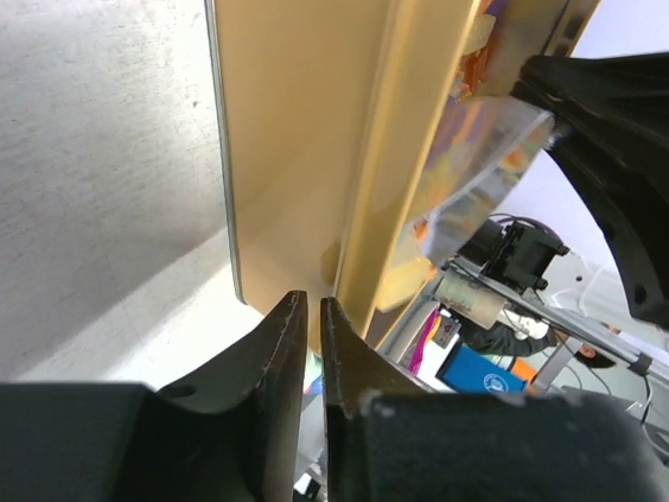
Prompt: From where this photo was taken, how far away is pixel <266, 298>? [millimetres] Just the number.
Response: 179

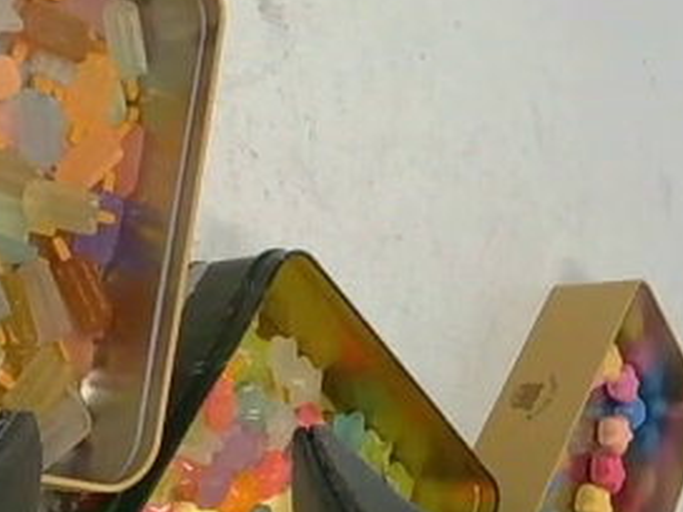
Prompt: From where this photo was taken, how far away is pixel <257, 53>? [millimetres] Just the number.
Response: 432

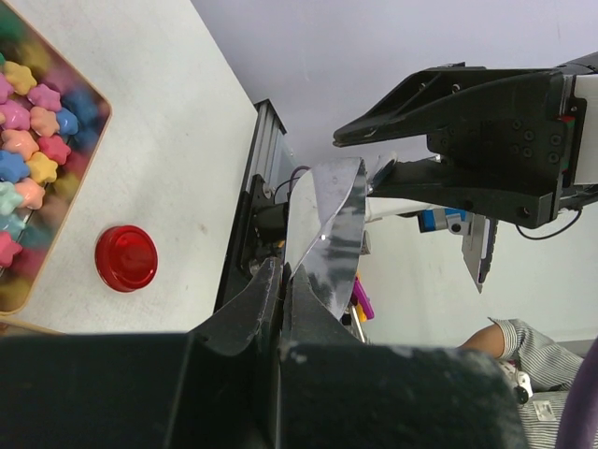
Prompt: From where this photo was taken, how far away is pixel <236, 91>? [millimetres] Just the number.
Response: 656

